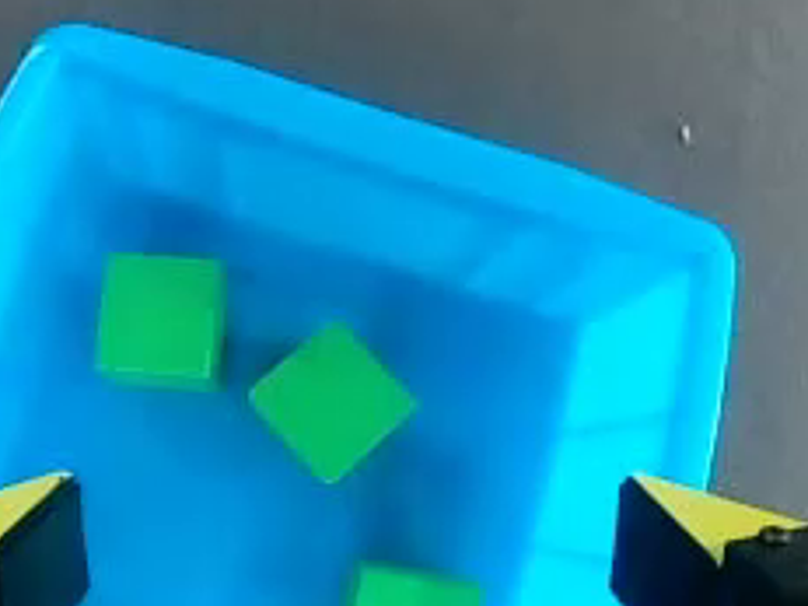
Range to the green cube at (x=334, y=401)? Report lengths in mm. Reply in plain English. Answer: The estimated depth of the green cube at (x=334, y=401) from the camera is 168 mm.
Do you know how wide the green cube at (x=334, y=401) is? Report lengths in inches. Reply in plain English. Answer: The span of the green cube at (x=334, y=401) from edge to edge is 1.1 in.
